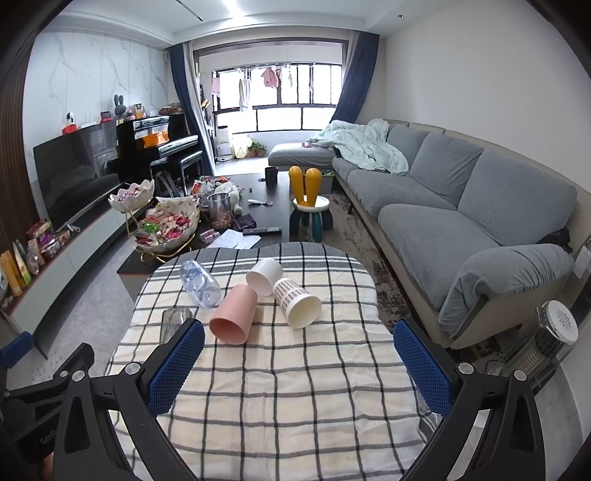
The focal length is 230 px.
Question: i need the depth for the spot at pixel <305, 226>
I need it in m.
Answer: It's 1.677m away.

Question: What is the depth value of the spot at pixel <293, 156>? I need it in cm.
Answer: Maybe 239.2cm.

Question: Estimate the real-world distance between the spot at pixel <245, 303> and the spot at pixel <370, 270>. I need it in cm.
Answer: I'd say 105.7cm.

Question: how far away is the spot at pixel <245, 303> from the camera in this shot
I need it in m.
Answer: 0.401m.

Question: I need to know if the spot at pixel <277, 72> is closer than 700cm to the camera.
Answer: yes

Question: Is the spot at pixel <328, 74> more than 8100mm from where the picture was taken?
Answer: no

